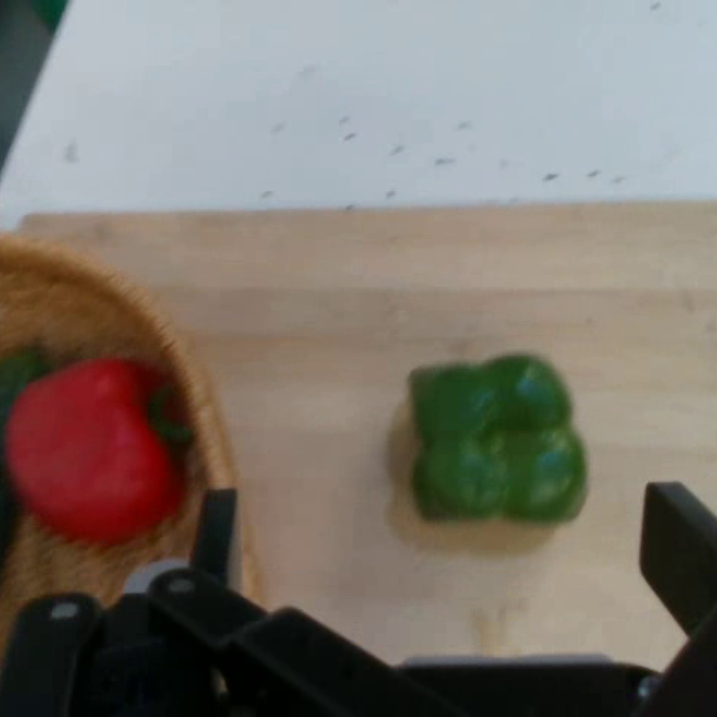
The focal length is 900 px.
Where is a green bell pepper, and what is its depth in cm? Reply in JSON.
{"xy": [501, 451], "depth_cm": 31.1}
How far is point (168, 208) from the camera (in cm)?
50.6
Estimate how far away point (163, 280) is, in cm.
46.5
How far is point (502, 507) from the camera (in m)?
0.316
